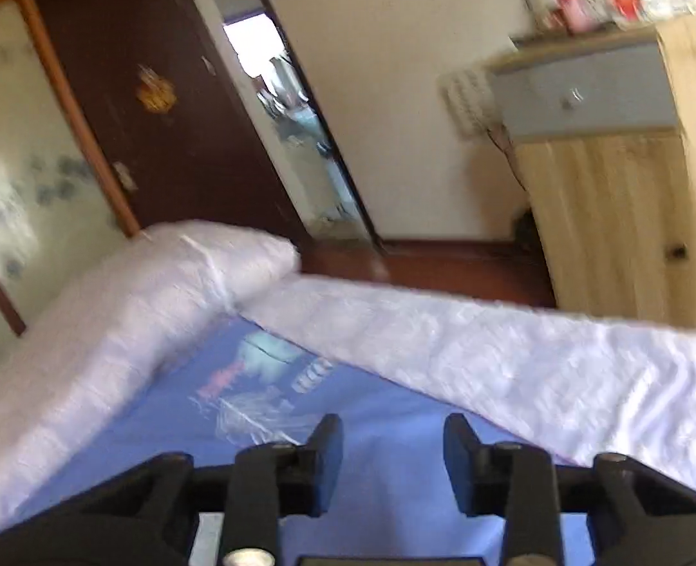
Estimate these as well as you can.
**Question:** Estimate the distance from the camera to the spot at pixel (9, 324). A rough figure will do. Tell me briefly.
**Answer:** It's roughly 1787 millimetres from the lens.

**Question:** Estimate the distance from the camera to the spot at pixel (7, 297). A rough figure will do. Tell me briefly.
**Answer:** It's roughly 1774 millimetres from the lens.

**Question:** Estimate the distance from the camera to the spot at pixel (638, 9). A rough figure will do. Tell me briefly.
**Answer:** It's roughly 806 millimetres from the lens.

**Question:** Estimate the distance from the camera to the spot at pixel (433, 341). A rough figure will do. Tell me briefly.
**Answer:** It's roughly 547 millimetres from the lens.

**Question:** Estimate the distance from the camera to the spot at pixel (346, 116). A rough figure will do. Tell me briefly.
**Answer:** It's roughly 2073 millimetres from the lens.

